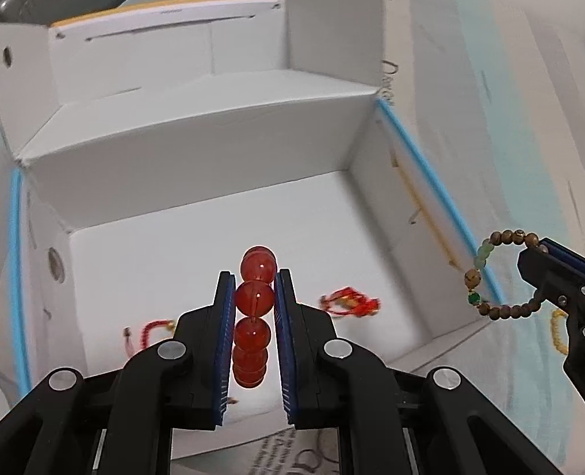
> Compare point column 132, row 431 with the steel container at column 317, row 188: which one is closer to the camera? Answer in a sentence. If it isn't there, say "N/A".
N/A
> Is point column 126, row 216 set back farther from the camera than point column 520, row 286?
no
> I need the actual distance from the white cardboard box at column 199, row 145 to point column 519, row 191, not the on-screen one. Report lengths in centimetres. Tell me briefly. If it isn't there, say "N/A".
Around 47.2 centimeters.
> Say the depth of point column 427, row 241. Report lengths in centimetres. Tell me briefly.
Looks like 31.1 centimeters.
